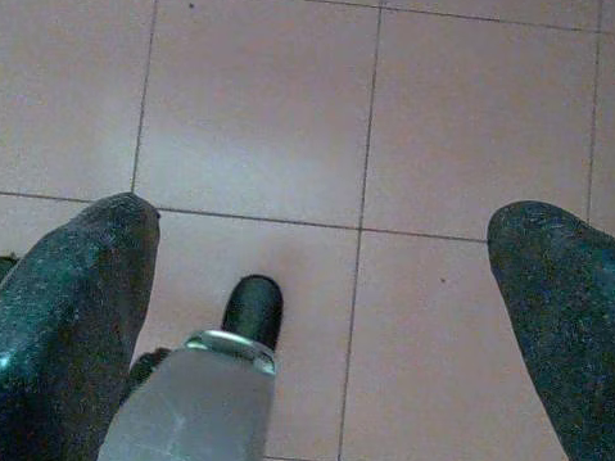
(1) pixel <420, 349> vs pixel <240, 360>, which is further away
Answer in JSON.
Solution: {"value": "pixel <420, 349>"}
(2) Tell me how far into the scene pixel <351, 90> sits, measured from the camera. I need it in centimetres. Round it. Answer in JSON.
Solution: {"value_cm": 67}
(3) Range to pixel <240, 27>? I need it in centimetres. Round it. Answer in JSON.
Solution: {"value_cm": 66}
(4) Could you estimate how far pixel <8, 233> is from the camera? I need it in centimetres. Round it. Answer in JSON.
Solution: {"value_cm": 63}
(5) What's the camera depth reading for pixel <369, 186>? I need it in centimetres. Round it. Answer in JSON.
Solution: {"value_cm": 67}
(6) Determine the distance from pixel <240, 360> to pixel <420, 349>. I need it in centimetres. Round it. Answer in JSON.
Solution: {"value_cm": 42}
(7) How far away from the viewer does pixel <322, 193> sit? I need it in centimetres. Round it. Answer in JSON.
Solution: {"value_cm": 67}
